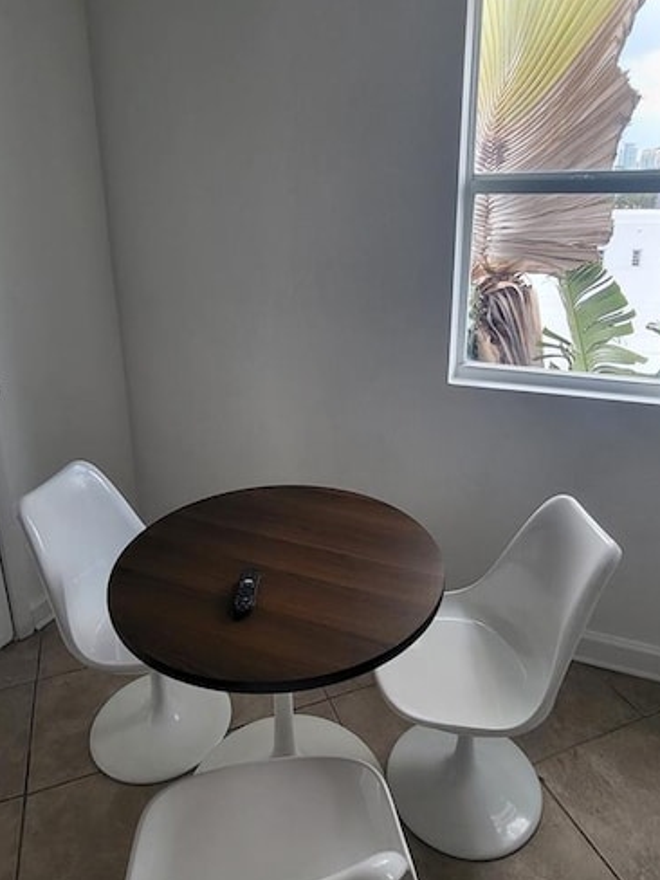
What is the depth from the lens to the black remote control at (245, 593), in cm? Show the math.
Opposite edges: (248, 571), (239, 621)
Physical span parallel to the image plane ≈ 11.0 cm
Span in the image = √((248 - 239)² + (621 - 571)²) = 51 px
Focal length ≈ 600 px
Depth = focal length · physical span / span in the image = 600 · 11.0 / 51 = 129.4 cm
